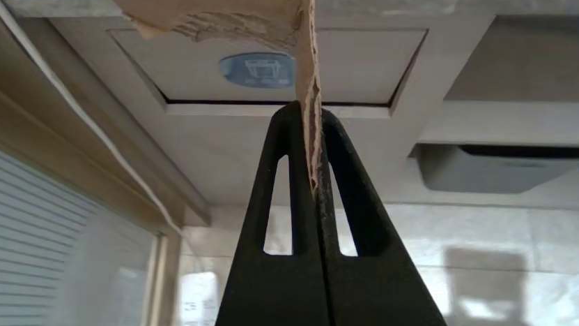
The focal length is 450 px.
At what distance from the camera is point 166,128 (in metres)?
0.659

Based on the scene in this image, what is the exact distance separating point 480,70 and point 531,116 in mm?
107

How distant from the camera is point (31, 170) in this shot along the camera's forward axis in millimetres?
536

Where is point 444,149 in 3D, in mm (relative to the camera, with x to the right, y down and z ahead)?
(301, -28, 915)

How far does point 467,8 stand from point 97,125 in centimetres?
38.5

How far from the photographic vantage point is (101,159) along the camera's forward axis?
0.644 meters

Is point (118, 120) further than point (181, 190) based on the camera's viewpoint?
No

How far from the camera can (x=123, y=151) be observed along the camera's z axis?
625 mm

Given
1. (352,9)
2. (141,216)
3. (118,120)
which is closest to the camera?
(352,9)

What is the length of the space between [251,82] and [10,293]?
36.9 centimetres

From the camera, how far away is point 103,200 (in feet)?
2.364

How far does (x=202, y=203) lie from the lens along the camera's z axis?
1069mm

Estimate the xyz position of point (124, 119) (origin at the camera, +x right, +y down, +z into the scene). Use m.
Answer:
(-0.223, -0.059, 0.600)

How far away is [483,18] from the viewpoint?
1.294ft

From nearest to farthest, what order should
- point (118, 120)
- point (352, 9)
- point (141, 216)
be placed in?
point (352, 9) < point (118, 120) < point (141, 216)

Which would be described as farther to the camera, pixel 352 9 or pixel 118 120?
pixel 118 120

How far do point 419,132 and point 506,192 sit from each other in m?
0.539

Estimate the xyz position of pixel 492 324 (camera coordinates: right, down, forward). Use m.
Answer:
(0.448, 0.357, 1.057)

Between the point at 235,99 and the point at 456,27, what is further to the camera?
the point at 235,99

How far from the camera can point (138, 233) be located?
2.992ft

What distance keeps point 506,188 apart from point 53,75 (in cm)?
96.9

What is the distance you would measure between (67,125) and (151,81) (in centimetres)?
11.3

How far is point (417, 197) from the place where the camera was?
111.6cm
